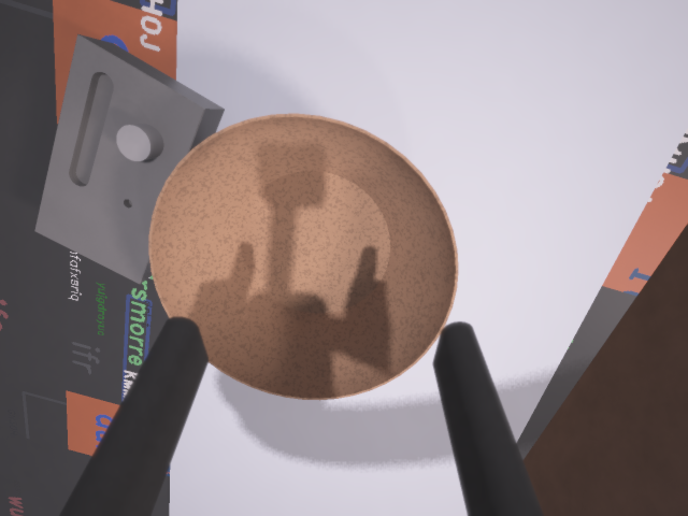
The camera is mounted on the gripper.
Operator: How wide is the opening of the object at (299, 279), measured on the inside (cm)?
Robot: 15 centimeters
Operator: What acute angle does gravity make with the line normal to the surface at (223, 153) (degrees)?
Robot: 62°
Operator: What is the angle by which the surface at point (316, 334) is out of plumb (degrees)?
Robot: 39°
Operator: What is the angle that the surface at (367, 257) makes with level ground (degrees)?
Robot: 0°
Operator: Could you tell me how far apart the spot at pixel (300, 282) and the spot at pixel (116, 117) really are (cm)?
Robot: 14 centimeters
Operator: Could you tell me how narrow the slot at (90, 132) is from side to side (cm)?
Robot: 1 centimeter
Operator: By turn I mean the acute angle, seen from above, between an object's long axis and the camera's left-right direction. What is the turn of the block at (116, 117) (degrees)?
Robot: 60°
